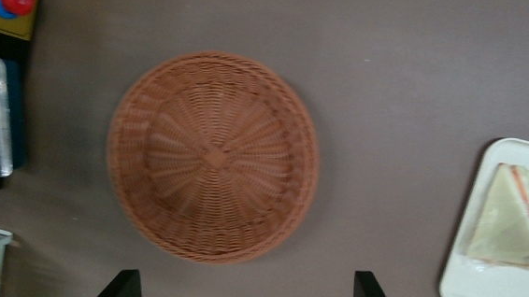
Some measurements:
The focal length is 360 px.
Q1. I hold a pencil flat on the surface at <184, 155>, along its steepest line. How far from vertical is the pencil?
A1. 89°

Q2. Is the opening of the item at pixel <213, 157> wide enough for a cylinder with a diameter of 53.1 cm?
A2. no

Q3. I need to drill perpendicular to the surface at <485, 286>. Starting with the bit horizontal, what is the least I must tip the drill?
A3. 90°

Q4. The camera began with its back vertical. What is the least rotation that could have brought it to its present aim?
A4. 81°

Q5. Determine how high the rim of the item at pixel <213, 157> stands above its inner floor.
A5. 4.6 cm

